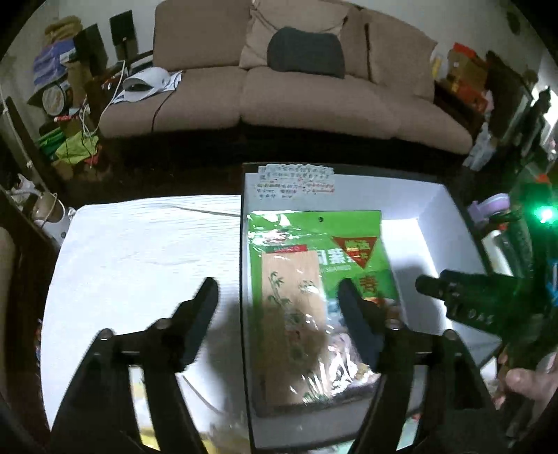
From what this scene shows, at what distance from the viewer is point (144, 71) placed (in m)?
0.57

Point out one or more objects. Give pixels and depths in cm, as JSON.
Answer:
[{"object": "green sushi seaweed packet", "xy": [314, 279], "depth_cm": 27.2}, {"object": "beige sofa", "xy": [296, 91], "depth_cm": 69.1}, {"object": "white box", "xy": [436, 217], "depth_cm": 30.2}]

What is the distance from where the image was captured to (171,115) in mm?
610

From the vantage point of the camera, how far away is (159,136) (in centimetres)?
68.4

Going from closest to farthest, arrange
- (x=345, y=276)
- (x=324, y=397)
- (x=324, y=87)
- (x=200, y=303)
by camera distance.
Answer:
(x=200, y=303) → (x=324, y=397) → (x=345, y=276) → (x=324, y=87)

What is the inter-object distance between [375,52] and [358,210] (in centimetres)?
115.9

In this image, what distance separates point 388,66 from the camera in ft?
2.85

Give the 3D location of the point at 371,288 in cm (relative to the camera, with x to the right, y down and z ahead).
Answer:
(13.3, 9.0, 27.5)

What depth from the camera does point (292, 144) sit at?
0.77 meters

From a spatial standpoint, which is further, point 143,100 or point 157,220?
point 143,100

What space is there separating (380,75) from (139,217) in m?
1.33

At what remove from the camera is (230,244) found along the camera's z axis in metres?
0.30

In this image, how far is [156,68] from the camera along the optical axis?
2.014ft

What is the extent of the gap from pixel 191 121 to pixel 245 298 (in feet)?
2.25

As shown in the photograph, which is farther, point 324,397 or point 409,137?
point 409,137

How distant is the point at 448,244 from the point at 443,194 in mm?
84

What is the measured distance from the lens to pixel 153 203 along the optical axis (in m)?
0.32

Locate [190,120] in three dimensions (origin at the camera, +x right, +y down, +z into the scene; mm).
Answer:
(-300, -358, 637)
